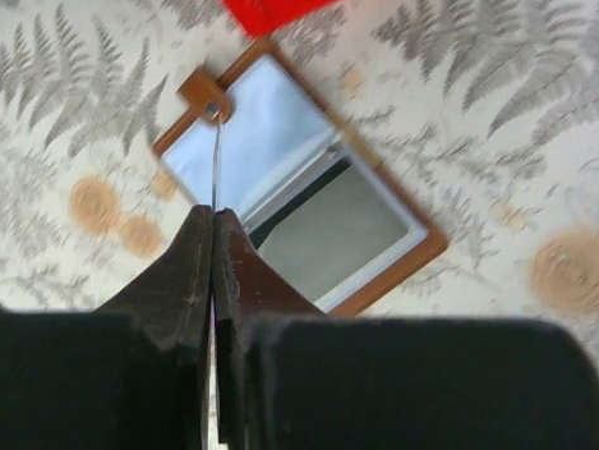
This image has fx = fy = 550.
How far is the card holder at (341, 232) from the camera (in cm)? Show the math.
Physical size: about 16.6 cm
Opposite edges: (190, 78), (389, 289)
Apparent size = sqrt((389 - 190)^2 + (289 - 78)^2) = 290 px
Distance = focal length * physical size / apparent size = 550 * 16.6 / 290 = 31.5 cm
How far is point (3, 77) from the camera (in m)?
0.402
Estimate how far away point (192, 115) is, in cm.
34.5
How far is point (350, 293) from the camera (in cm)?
31.4
